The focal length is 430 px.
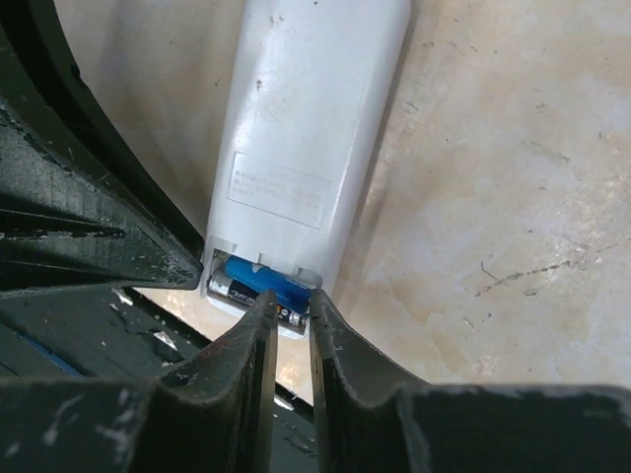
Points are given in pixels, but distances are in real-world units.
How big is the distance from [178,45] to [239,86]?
0.04 meters

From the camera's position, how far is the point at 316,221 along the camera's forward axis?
150 mm

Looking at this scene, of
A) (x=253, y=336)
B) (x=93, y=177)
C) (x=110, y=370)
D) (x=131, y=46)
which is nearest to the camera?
(x=253, y=336)

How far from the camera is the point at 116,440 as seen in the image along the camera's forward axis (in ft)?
0.10

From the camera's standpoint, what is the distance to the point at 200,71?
0.17 m

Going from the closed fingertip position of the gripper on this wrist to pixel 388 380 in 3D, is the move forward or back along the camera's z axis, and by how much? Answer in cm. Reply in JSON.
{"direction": "back", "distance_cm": 7.4}

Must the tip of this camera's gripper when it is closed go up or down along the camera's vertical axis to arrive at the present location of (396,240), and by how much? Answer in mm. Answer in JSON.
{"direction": "up", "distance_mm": 20}

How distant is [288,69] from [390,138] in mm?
43

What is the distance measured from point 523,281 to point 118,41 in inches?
7.38

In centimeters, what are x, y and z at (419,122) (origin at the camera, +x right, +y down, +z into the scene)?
(3.6, -3.9, 14.9)

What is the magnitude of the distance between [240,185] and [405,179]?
0.06m

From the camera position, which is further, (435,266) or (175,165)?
(175,165)

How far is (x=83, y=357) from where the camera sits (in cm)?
22.8

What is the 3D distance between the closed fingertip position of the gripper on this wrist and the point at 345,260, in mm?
30

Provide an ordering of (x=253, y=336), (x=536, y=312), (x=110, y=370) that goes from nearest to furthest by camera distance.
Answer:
1. (x=253, y=336)
2. (x=536, y=312)
3. (x=110, y=370)

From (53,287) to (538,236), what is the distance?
0.17 m

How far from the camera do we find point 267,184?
6.03 inches

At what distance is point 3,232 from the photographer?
0.13m

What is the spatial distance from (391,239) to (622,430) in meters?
0.13

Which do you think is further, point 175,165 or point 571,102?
point 175,165

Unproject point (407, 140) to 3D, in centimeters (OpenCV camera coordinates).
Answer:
(3.2, -3.4, 15.1)

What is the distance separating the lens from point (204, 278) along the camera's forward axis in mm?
175

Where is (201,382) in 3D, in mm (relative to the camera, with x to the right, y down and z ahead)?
(-19, 25, 71)

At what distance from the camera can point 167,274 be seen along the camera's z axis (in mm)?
160

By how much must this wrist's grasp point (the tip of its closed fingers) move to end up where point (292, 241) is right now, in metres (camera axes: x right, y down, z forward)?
(-0.001, -0.020, 0.007)

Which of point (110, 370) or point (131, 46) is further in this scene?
point (110, 370)

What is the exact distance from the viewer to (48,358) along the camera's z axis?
231 millimetres
